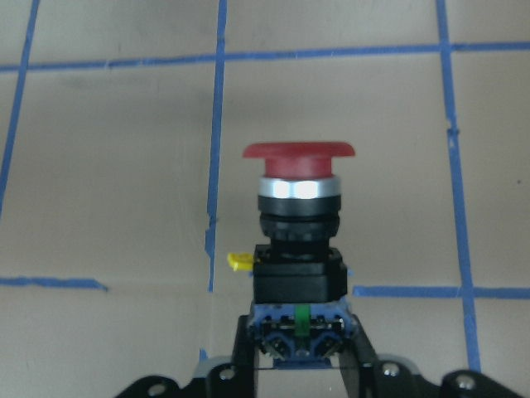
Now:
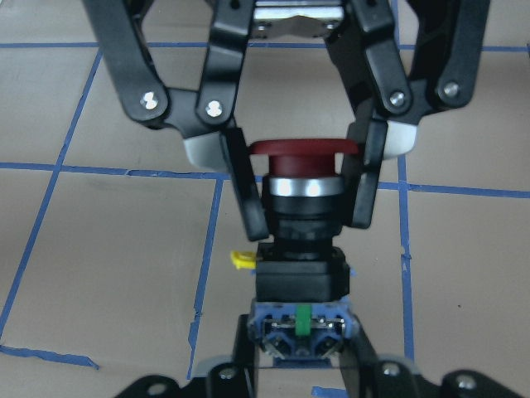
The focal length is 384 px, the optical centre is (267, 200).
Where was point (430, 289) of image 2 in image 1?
[485, 167]
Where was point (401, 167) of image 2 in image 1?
[441, 22]
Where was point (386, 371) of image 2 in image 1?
on the gripper
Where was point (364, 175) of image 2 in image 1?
moved
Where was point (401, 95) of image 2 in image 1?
out of view
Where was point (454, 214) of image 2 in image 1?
[510, 76]
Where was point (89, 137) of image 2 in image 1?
[54, 27]
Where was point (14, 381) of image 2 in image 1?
[15, 311]
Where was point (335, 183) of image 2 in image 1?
moved
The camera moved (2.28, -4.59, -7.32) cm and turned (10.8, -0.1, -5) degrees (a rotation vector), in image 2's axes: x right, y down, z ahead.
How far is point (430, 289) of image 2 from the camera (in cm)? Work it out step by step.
Same point in image 1: (485, 167)
Lens distortion: small
Corrected for the turn = (485, 167) rotated by (-10.8, 0.1, 5) degrees = (486, 259)
Disparity in x = 486 − 430 = 56 px
Pixels from centre = 486 − 267 = 219 px
Depth = (focal length × move right − pixels from centre × move ahead) / disparity = (384 × 2.28 − 219 × (-7.32)) / 56 = (875.52 − (-1603.08)) / 56 = 2478.6 / 56 = 44.3 cm
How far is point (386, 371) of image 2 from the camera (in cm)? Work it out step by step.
Same point in image 1: it moves with the camera, so can't triangulate
Estimated depth ≈ 11.0 cm
